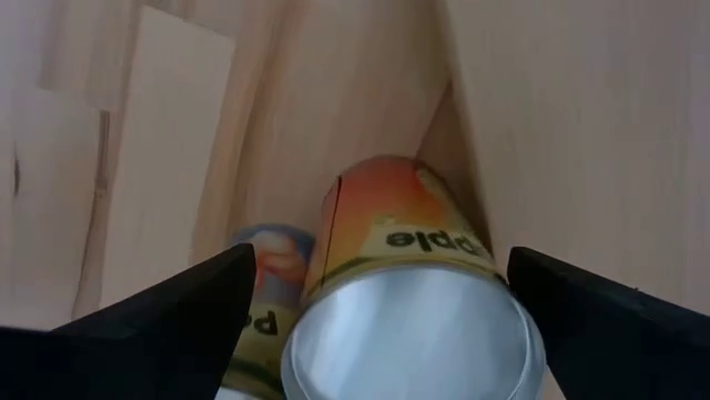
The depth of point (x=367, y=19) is 14.5 centimeters.
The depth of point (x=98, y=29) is 14.7 centimeters.
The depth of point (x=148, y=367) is 5.9 centimeters.
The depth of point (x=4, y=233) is 18.1 centimeters.
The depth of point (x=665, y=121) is 11.9 centimeters.
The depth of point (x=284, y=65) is 15.1 centimeters.
